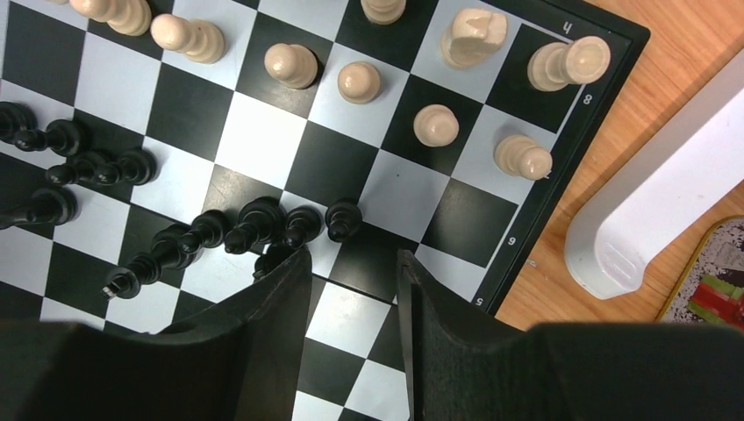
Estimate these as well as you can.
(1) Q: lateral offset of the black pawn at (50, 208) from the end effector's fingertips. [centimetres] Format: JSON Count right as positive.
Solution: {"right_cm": -13}
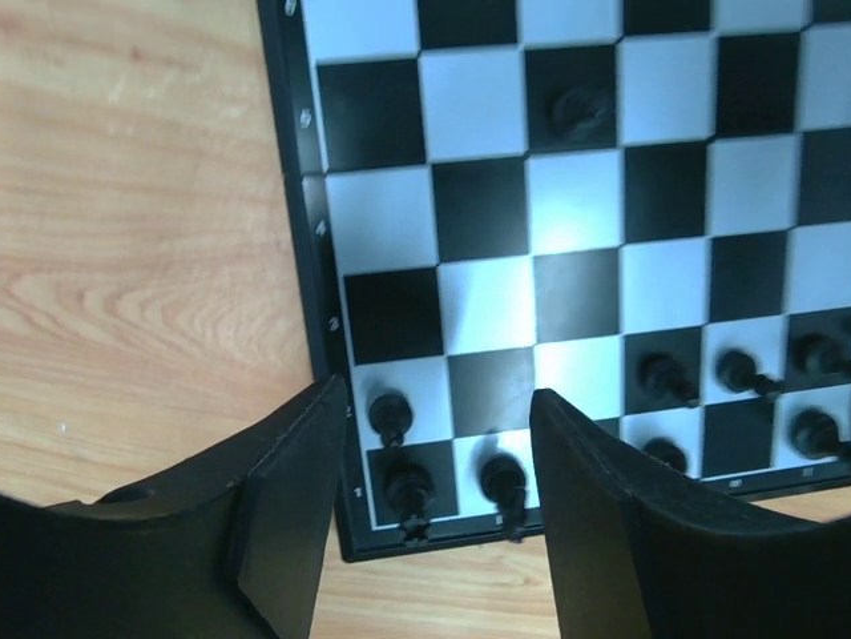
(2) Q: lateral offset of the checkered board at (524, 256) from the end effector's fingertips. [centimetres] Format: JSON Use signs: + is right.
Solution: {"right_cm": 3}
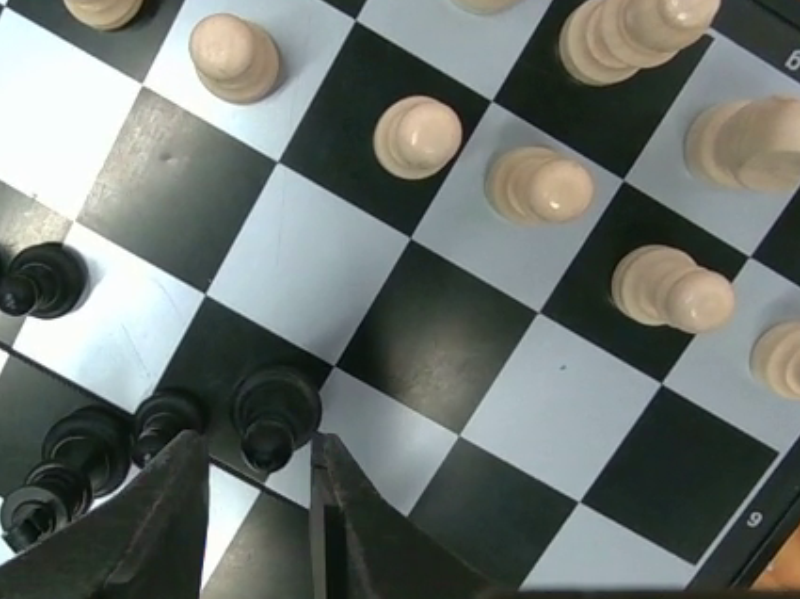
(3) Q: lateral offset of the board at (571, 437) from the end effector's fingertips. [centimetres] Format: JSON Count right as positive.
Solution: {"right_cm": 7}
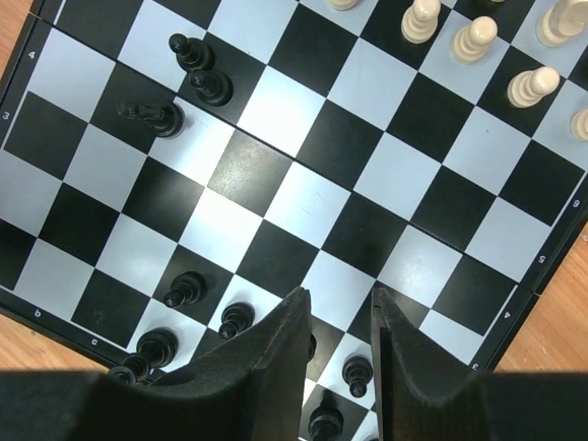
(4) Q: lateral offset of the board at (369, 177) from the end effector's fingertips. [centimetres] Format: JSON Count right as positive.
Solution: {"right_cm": 1}
